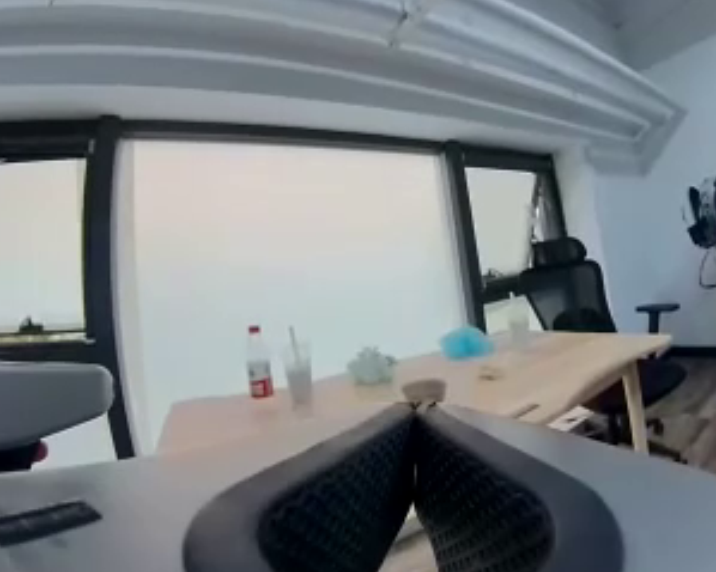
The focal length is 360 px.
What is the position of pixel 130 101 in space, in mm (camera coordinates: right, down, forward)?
(-844, -619, 1109)

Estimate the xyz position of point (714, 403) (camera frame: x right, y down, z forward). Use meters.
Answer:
(2.014, 0.800, 1.486)

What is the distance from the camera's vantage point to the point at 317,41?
1.218m

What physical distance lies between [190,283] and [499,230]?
181.4 cm

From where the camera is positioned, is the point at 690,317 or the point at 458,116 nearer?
the point at 458,116

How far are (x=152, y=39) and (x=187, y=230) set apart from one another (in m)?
0.730

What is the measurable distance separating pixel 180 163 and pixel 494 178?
182.4 cm

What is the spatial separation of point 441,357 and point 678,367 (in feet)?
3.620

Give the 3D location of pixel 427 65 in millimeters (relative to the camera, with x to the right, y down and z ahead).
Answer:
(297, -1011, 1432)

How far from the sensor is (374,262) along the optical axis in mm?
1730

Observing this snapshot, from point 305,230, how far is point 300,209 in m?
0.100

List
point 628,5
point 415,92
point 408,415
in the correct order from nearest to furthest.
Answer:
point 408,415, point 415,92, point 628,5

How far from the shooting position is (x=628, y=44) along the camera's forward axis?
7.113ft

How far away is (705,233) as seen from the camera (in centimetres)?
149.4

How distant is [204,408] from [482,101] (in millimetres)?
1794

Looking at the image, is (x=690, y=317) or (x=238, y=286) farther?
(x=690, y=317)

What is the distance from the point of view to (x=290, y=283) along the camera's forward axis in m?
1.568

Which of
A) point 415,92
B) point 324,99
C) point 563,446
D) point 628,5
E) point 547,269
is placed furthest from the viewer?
point 628,5

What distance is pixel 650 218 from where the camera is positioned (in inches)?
92.63

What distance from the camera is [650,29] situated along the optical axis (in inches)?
76.61

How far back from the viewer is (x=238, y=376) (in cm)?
146.4

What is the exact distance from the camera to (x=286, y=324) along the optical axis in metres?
1.550
